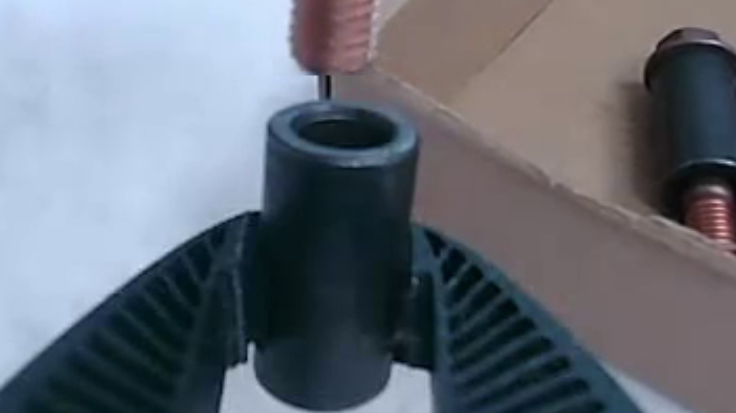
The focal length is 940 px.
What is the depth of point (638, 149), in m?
0.225
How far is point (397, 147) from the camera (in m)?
0.121
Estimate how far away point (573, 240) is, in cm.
17.9
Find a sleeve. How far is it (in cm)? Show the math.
Location: (340, 313)
Opposite edges: (314, 408), (352, 103)
Size in the image = sqrt((352 - 314)^2 + (408 - 103)^2) = 307 px
True size: about 4.1 cm
Distance = focal length * true size / size in the image = 940 * 4.1 / 307 = 12.6 cm
